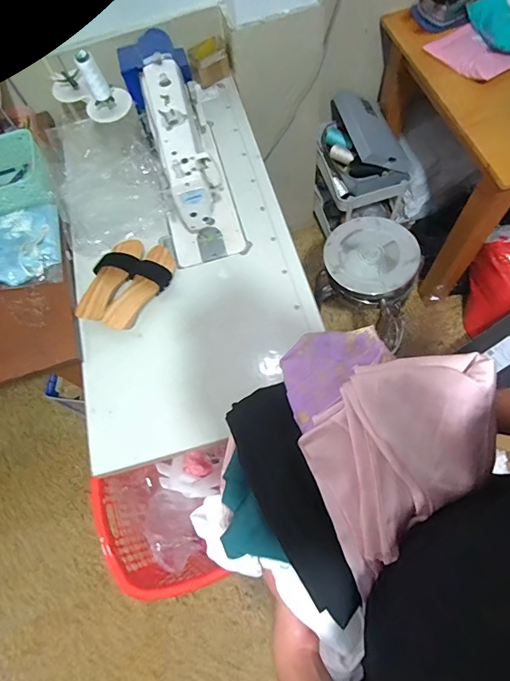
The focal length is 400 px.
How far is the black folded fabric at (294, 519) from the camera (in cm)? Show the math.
Opposite edges: (257, 391), (341, 627)
Physical span ≈ 28.8 cm
Apparent span = √((341 − 257)² + (627 − 391)²) = 251 px
Depth = focal length × physical span ÷ apparent span = 400 × 28.8 ÷ 251 = 45.9 cm
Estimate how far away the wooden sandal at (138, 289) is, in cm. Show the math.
Opposite edges: (168, 250), (111, 328)
Physical span ≈ 22.6 cm
Apparent span = √((168 − 111)² + (328 − 250)²) = 97 px
Depth = focal length × physical span ÷ apparent span = 400 × 22.6 ÷ 97 = 93.2 cm
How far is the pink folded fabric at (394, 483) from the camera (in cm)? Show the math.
Opposite edges: (332, 522), (492, 361)
Physical span ≈ 25.3 cm
Apparent span = √((492 − 332)² + (522 − 361)²) = 227 px
Depth = focal length × physical span ÷ apparent span = 400 × 25.3 ÷ 227 = 44.6 cm
